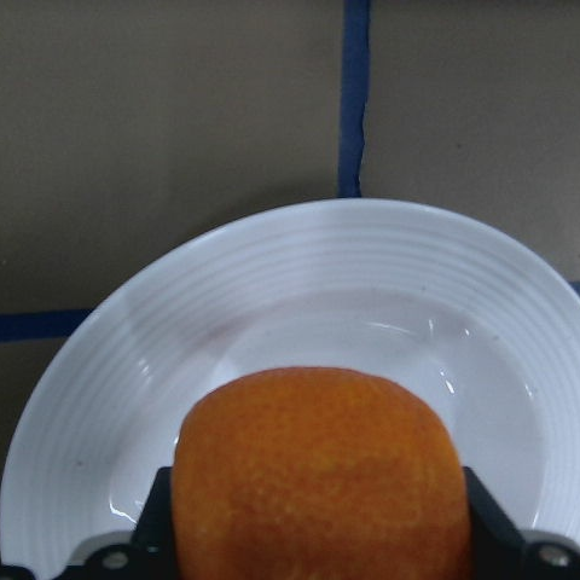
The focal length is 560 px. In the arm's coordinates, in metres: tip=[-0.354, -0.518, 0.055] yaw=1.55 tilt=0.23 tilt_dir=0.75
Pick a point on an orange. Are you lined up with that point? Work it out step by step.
Orange: pixel (317, 474)
Where the gripper would land: (276, 403)
Error right in the picture ≈ -0.007 m, ignoring height (the point only appears right of the landing spot because of the viewpoint)
Error up in the picture ≈ 0.027 m, ignoring height (the point only appears below the landing spot because of the viewpoint)
Picture right, in the arm's axes = (cos(yaw), sin(yaw)) = (cos(1.55), sin(1.55)) = (0.021, 1.000)
Picture up, in the arm's axes = (-sin(yaw), cos(yaw)) = (-1.000, 0.021)
Move = error right · picture right + error up · picture up = -0.007 · (0.021, 1.000) + 0.027 · (-1.000, 0.021) = (-0.027, -0.006) m
Goal = tip + move = (-0.354, -0.518) + (-0.027, -0.006) = (-0.381, -0.524) m
Length of the move = √((-0.027)² + (-0.006)²) = 0.028 m
Lined up (within 0.02 m)? 0.028 ≥ 0.02, so no
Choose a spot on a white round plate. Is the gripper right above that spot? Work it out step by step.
White round plate: pixel (416, 295)
Where the gripper would land: (276, 403)
Error right in the picture ≈ 0.044 m
Error up in the picture ≈ 0.046 m
Picture right, in the arm's axes = (cos(yaw), sin(yaw)) = (cos(1.55), sin(1.55)) = (0.021, 1.000)
Picture up, in the arm's axes = (-sin(yaw), cos(yaw)) = (-1.000, 0.021)
Move = error right · picture right + error up · picture up = 0.044 · (0.021, 1.000) + 0.046 · (-1.000, 0.021) = (-0.045, 0.045) m
Goal = tip + move = (-0.354, -0.518) + (-0.045, 0.045) = (-0.399, -0.473) m
Length of the move = √((-0.045)² + 0.045²) = 0.064 m
Lined up (within 0.02 m)? 0.064 ≥ 0.02, so no
